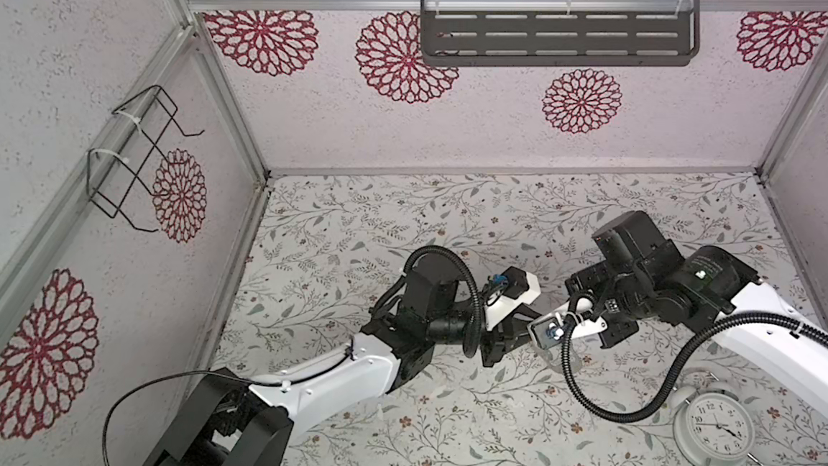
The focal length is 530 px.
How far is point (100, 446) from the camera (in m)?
0.452
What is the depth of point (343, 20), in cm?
99.6
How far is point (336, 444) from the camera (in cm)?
85.3
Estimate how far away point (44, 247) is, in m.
0.638
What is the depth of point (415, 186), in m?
1.215
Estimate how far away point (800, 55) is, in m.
1.063
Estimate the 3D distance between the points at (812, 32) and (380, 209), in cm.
93.4
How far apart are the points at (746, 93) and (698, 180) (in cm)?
21.2
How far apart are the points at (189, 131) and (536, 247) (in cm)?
66.6
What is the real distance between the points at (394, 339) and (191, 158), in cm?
63.8
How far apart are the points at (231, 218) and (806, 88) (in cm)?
124.4
